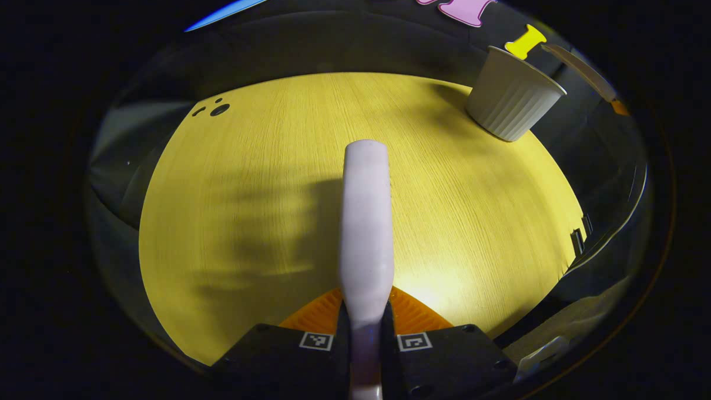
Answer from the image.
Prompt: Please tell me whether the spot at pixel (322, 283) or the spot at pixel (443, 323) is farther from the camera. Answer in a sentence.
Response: That's the spot at pixel (322, 283).

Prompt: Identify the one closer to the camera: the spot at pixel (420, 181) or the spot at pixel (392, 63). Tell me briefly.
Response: Closer: the spot at pixel (420, 181)

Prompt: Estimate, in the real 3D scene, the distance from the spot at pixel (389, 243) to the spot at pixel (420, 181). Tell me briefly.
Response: Roughly 15.1 cm.

